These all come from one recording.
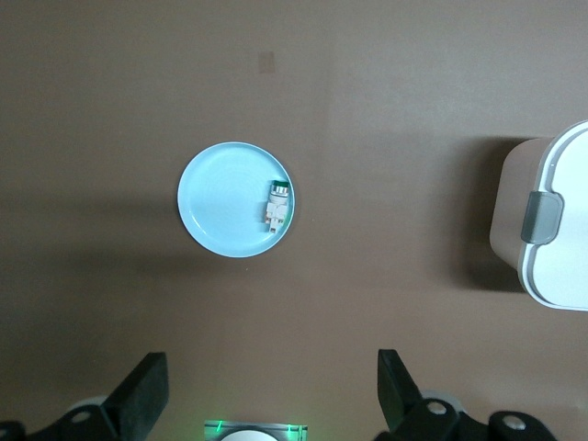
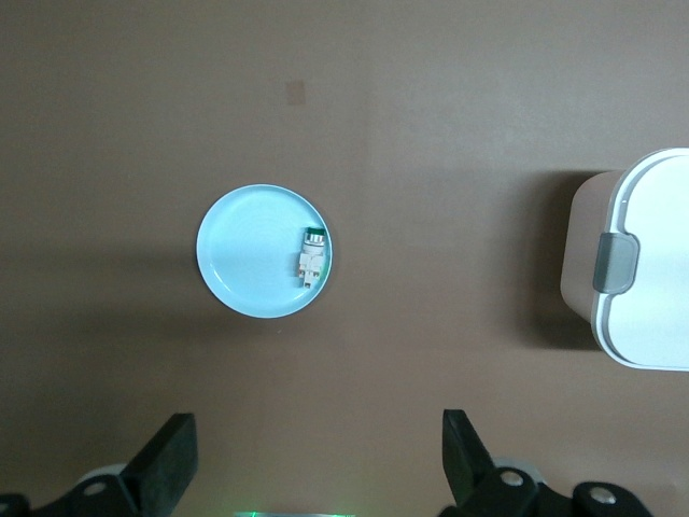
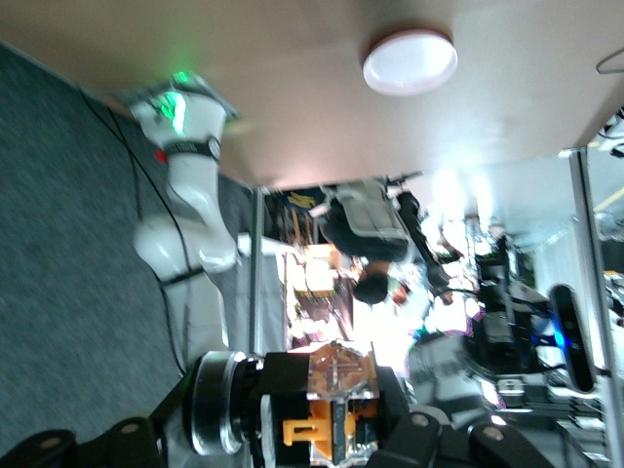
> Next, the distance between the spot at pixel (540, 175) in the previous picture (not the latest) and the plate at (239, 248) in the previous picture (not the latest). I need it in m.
Approx. 0.424 metres.
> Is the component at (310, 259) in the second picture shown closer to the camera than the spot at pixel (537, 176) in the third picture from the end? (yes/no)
No.
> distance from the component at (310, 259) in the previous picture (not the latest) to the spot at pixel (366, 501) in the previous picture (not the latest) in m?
Approx. 0.408 metres.
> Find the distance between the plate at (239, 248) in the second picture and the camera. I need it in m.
Approx. 0.580 metres.
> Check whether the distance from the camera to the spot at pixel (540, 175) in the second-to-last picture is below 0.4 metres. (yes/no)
No.
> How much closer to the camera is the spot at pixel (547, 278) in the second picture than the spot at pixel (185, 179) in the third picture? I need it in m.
0.215 metres.
